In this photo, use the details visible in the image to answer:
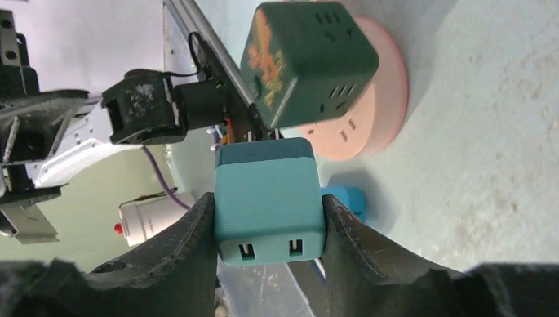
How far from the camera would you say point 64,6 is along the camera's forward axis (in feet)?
1.93

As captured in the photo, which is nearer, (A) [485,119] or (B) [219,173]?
(B) [219,173]

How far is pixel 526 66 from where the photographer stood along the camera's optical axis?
0.16 meters

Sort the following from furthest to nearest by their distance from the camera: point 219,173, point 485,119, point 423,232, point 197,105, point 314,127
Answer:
point 197,105
point 314,127
point 423,232
point 485,119
point 219,173

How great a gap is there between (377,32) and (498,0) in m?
0.07

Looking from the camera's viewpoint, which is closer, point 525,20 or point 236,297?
point 525,20

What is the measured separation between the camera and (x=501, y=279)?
3.5cm

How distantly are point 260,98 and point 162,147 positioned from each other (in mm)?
910

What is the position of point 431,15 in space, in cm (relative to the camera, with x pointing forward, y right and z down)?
(20.0, 8.6, -8.1)

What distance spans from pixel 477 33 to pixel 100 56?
701 millimetres

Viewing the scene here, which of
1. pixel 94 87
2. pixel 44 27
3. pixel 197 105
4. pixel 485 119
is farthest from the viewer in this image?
pixel 94 87

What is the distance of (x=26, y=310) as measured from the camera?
1.45 inches

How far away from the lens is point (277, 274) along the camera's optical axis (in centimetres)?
48.0

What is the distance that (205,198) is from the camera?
0.440ft

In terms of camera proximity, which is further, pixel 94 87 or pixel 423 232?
pixel 94 87

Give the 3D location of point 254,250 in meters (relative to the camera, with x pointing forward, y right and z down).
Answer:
(0.124, -0.009, 0.033)

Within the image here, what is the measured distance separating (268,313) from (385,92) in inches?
17.57

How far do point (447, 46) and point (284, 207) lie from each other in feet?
0.46

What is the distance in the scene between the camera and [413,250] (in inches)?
10.05

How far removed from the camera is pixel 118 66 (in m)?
0.73

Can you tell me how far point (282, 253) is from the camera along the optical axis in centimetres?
12.7

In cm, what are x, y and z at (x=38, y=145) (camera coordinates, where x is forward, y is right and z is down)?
(20.7, -14.5, -0.8)

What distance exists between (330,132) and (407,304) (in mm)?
212
